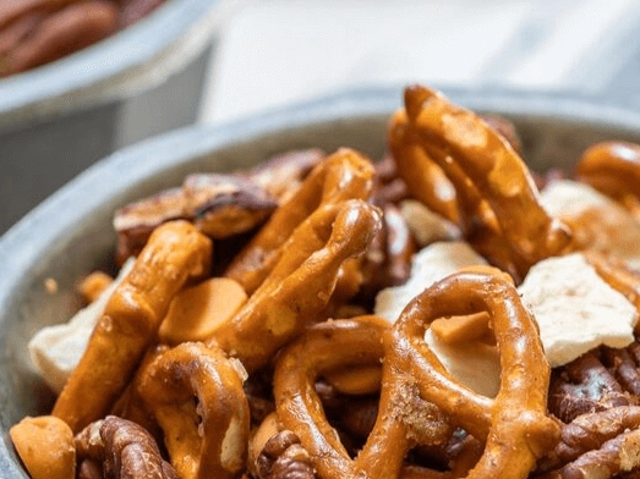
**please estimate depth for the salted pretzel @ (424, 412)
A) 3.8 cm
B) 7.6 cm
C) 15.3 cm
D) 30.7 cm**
D

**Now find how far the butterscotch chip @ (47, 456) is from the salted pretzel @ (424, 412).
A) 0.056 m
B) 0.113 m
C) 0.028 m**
A

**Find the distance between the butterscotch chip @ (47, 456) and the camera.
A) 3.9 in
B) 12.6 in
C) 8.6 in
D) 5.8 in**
B

